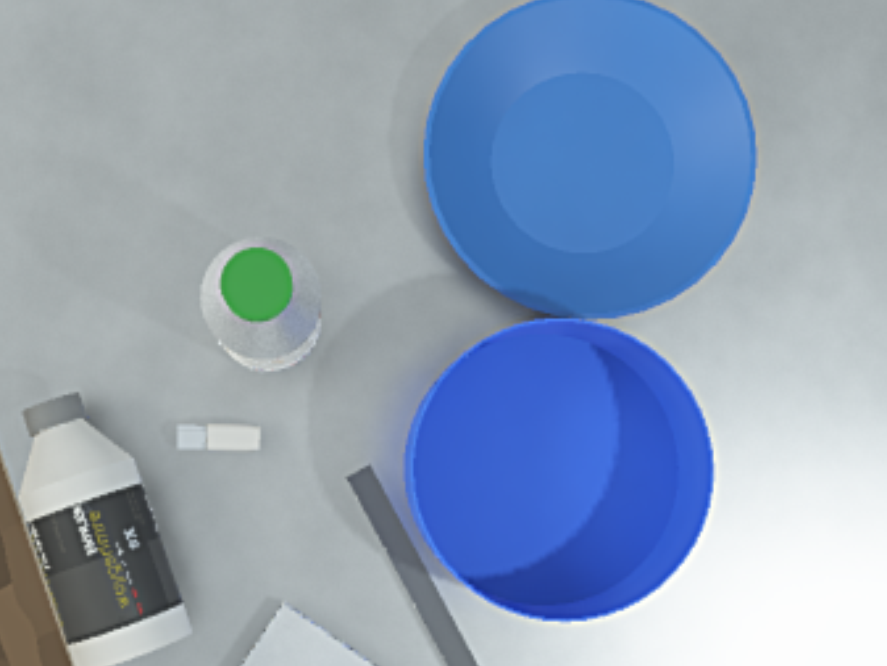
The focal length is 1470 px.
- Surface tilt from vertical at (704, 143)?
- 58 degrees.
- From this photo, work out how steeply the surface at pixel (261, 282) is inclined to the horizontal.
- 0 degrees.
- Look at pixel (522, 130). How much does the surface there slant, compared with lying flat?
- 0 degrees.
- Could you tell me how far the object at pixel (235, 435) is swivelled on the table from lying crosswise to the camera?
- 1 degree.
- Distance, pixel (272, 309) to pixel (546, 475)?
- 21.5 centimeters.
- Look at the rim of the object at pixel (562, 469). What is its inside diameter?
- 14.0 centimeters.
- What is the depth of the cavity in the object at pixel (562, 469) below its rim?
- 6.1 centimeters.
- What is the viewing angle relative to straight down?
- 7 degrees.
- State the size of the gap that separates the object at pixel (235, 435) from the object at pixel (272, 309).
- 2.8 centimeters.
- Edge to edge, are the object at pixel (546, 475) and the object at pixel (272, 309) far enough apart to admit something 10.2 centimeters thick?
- No.
